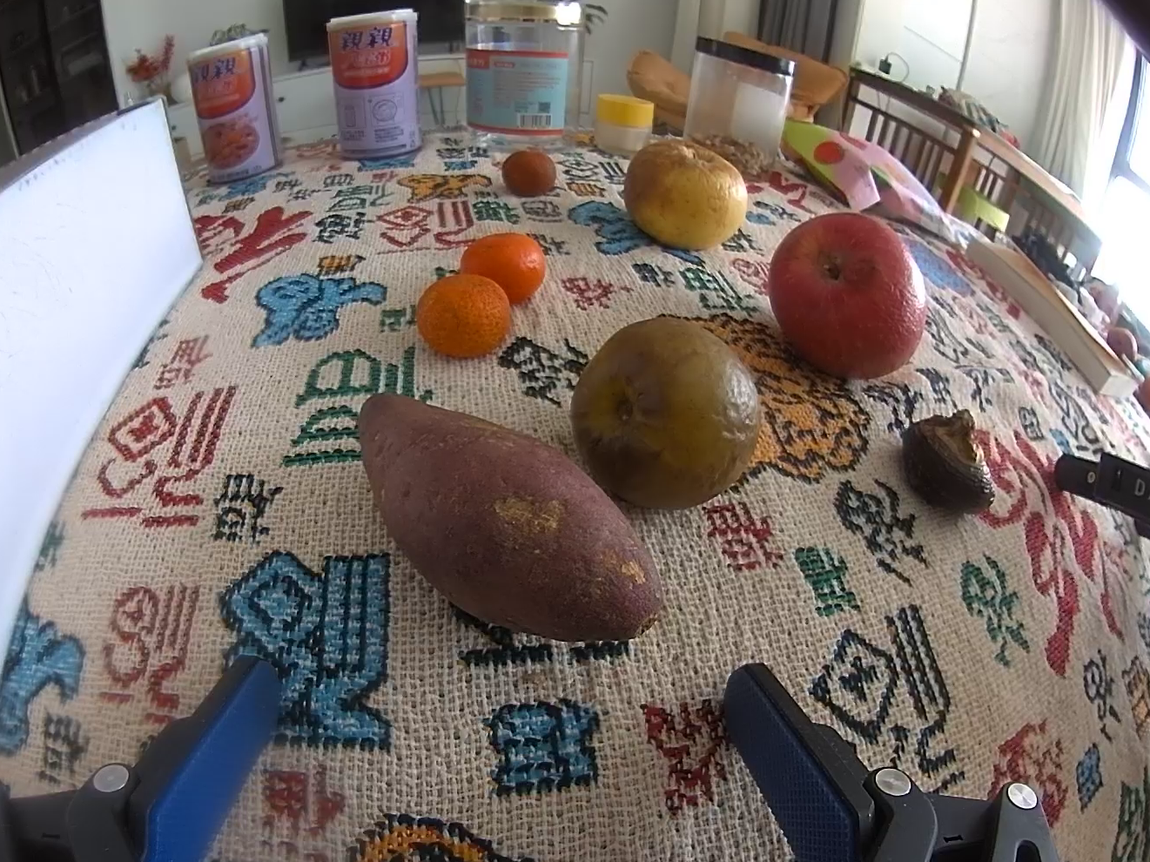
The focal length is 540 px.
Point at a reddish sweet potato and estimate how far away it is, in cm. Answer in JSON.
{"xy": [484, 507], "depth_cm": 9.8}
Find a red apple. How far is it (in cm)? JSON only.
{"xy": [846, 291], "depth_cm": 14.9}
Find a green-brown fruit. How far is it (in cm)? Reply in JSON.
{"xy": [668, 408], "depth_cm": 11.4}
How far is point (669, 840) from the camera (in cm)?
9.1
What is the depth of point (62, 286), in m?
0.13
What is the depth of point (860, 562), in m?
0.13
